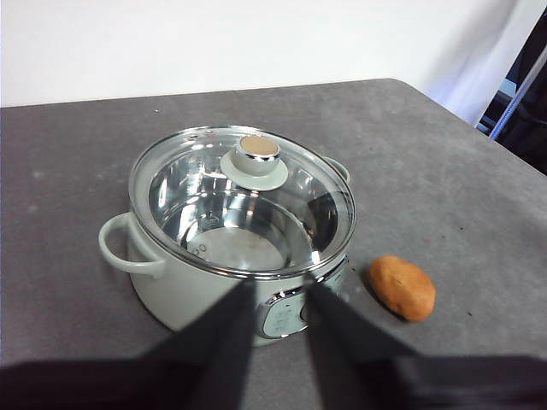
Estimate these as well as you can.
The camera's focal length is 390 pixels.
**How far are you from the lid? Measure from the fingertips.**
0.393m

